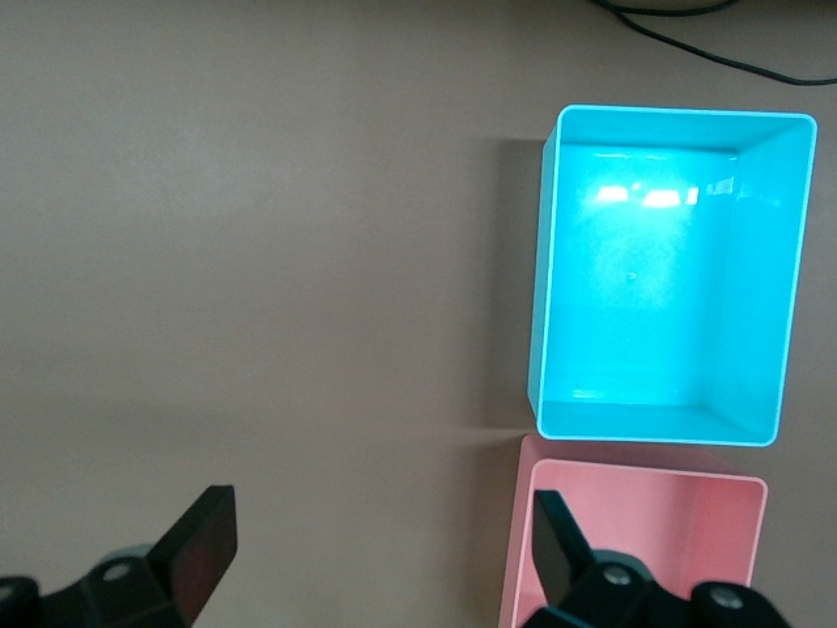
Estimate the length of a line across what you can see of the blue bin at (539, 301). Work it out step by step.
Actual span ≈ 32.0 cm
Edges: (661, 441), (681, 108)
Apparent span = √((681 − 661)² + (441 − 108)²) = 334 px
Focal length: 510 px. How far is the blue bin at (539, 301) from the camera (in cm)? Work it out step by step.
Distance from the camera = focal length × actual span / apparent span = 510 × 32.0 / 334 = 48.9 cm
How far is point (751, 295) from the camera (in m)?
0.534
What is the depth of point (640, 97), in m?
0.559
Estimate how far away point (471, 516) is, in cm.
62.0
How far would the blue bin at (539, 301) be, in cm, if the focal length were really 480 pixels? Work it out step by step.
Distance from the camera = focal length × actual span / apparent span = 480 × 32.0 / 334 = 46.0 cm
